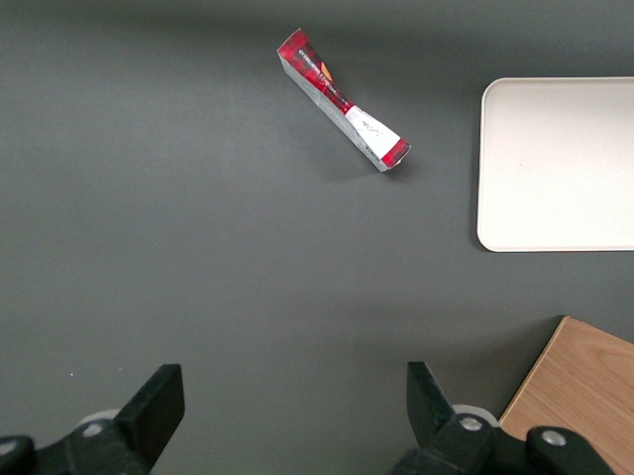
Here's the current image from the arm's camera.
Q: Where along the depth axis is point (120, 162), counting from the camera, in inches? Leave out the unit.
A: 24.1
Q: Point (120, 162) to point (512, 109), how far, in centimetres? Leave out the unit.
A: 61.9
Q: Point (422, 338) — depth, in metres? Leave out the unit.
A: 0.634
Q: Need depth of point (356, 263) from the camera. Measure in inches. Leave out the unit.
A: 24.5
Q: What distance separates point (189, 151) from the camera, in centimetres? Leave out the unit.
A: 60.8
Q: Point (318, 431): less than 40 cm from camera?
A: no
